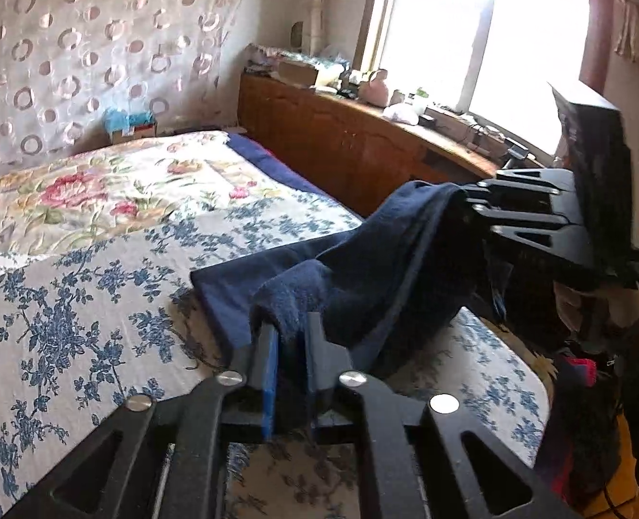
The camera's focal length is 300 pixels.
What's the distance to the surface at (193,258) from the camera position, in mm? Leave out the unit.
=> 302
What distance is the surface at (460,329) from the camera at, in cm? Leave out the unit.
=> 30.9
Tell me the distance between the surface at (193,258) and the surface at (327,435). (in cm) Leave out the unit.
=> 27.7
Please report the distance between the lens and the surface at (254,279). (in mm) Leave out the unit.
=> 272
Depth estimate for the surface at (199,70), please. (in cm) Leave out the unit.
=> 159.9
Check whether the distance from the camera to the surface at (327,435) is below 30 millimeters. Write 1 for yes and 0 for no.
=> 0
